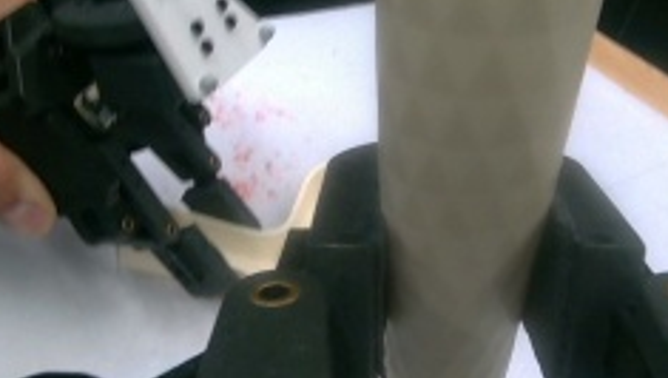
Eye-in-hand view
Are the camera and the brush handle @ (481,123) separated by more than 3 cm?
yes
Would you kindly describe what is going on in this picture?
A black gripper in the foreground holds a thick, upright grey rod with a faceted pattern. On the left, another black gripper with a white plate is at a cream-coloured object with a curved edge, and part of a person's hand shows at the left side. Small red bits are scattered on the white surface behind them.
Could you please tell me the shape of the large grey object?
A long cylinder
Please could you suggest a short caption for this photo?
Two black grippers over a white surface
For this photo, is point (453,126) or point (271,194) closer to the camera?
It looks like point (453,126) is nearer.
